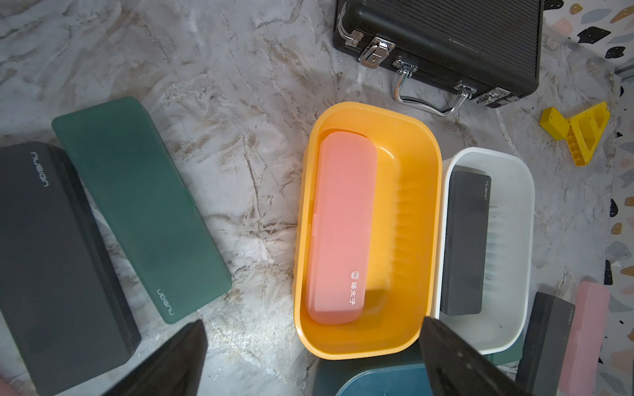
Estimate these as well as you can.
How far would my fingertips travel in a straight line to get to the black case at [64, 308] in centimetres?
~23.4 cm
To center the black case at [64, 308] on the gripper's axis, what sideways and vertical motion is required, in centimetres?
21.2 cm left, then 7.0 cm down
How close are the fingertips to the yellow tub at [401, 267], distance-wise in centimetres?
~23.4 cm
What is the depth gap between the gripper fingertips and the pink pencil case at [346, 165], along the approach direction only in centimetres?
~19.8 cm
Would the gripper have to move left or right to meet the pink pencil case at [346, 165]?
right
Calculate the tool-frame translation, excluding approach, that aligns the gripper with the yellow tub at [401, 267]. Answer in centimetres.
11.8 cm right, then 11.4 cm down
